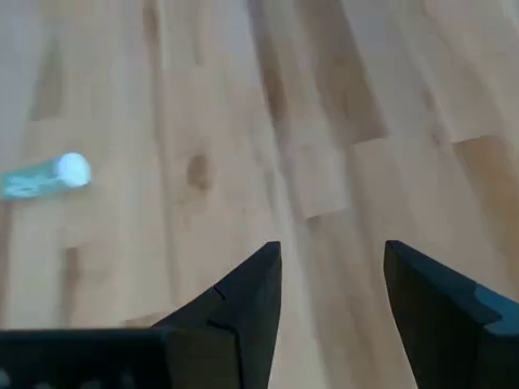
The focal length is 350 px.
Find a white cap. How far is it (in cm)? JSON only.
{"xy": [74, 169], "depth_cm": 26.8}
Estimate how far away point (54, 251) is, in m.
0.264
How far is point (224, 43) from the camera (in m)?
0.320
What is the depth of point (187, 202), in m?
0.268
